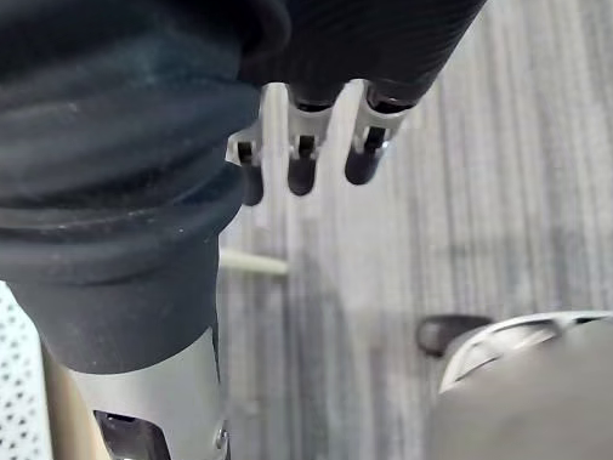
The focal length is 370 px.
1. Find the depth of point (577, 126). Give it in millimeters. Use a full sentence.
Along the camera's viewing axis, point (577, 126) is 539 mm out.
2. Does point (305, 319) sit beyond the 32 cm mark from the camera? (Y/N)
Y
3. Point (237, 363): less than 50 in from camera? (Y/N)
Y
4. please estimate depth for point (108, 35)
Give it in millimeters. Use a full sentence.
The range from the camera to point (108, 35) is 42 mm.
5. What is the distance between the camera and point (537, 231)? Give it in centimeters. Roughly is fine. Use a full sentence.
In camera coordinates, point (537, 231) has a depth of 53 cm.
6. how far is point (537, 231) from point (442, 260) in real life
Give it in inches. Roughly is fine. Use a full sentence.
Going straight from point (442, 260) to point (537, 231) covers 5 in.
